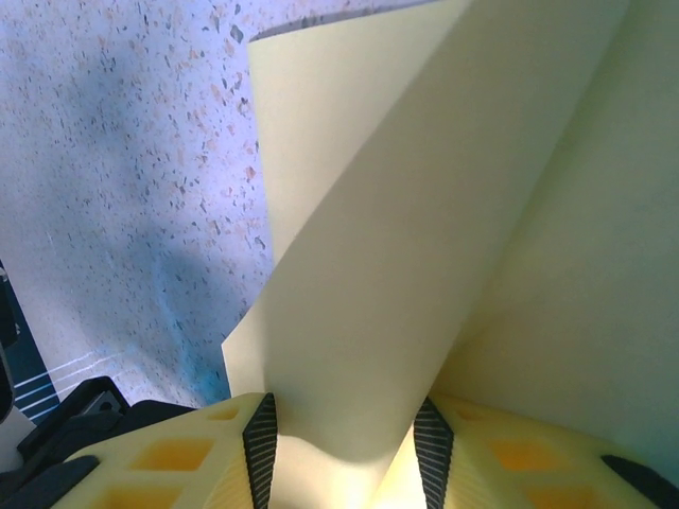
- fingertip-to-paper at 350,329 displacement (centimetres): 0 to the right, 2 up, 0 forward
